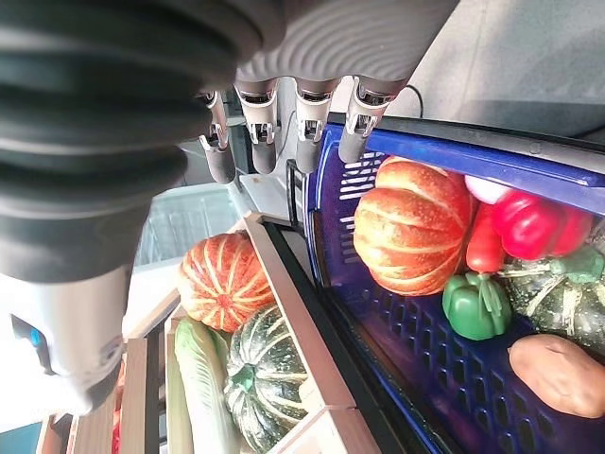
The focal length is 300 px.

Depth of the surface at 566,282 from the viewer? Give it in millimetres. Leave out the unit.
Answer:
329
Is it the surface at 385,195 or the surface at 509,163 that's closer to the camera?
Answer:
surface at 509,163
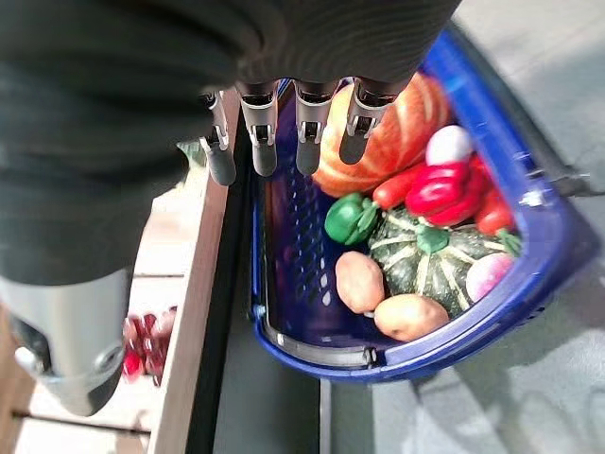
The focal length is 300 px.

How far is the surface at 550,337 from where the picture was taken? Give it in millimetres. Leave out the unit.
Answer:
437
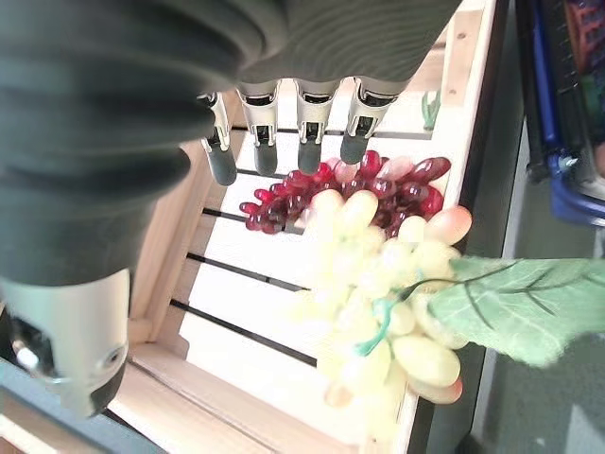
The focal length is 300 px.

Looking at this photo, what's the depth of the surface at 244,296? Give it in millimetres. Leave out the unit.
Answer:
400
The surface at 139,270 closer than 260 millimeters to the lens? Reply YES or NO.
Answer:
NO.
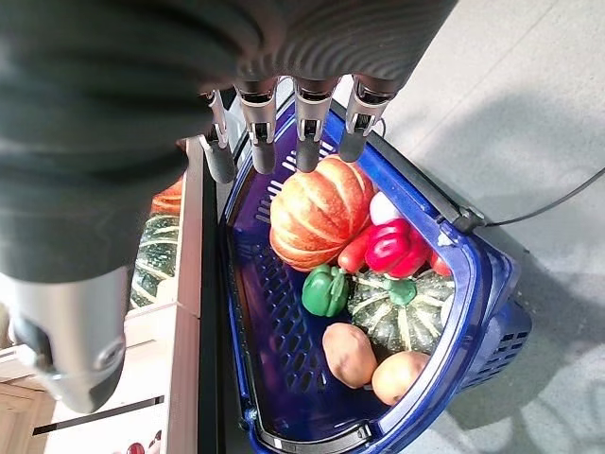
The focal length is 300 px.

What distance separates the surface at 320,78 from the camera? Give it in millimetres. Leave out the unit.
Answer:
87
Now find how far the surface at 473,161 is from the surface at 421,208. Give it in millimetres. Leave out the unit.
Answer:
429
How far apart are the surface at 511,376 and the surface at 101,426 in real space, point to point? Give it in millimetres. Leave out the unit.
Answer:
638
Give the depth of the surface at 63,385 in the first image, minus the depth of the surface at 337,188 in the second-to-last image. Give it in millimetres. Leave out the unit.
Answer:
-234
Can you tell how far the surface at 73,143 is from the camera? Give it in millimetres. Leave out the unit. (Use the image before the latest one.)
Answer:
45
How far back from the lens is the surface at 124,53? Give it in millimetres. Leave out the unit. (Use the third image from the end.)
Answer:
44
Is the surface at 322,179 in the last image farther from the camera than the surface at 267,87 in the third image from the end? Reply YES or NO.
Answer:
YES.
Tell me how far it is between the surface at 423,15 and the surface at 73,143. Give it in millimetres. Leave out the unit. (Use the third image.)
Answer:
80
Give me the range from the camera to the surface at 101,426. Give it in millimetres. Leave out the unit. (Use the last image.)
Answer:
470
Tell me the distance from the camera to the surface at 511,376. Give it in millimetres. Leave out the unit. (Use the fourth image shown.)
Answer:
455
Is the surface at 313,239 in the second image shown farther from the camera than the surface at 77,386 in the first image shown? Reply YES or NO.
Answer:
YES.
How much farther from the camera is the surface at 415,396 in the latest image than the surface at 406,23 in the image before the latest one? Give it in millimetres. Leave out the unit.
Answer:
158
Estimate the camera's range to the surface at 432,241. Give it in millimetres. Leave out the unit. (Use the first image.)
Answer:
378
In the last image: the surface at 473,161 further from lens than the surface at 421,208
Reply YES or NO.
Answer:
YES.
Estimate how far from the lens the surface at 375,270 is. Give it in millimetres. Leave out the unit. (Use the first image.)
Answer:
430
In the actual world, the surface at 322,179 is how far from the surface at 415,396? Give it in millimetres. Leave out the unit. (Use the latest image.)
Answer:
316
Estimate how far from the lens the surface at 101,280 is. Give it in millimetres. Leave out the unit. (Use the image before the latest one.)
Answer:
62
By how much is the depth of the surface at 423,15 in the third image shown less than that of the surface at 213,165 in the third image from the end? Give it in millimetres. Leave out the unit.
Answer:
90
